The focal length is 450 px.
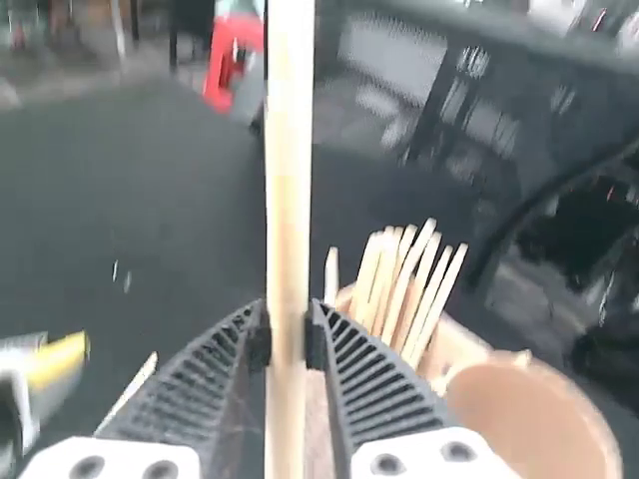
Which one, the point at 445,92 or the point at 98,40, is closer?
the point at 445,92

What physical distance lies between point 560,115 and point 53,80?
1.96 metres

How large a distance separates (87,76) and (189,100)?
1.54m

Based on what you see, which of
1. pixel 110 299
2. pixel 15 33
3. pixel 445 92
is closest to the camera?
pixel 110 299

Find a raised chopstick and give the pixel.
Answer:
(290,150)

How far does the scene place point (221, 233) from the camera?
0.47 m

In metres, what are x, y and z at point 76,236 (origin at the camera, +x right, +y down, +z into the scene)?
(-0.225, 0.002, 0.432)

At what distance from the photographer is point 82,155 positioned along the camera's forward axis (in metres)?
0.53

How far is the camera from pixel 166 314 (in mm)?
388

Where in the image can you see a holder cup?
(468,349)

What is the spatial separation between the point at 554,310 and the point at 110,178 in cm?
135.6

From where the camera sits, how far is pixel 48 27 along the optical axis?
2003 mm

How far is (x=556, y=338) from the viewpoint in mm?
1322

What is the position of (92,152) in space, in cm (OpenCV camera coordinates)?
(-25.8, -9.6, 53.2)

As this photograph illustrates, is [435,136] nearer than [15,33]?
Yes

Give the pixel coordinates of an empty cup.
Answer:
(529, 419)

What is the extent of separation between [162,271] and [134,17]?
2.22m

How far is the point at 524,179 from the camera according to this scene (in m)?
0.56

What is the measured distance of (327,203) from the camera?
538 millimetres

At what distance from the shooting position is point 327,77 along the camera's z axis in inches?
20.43
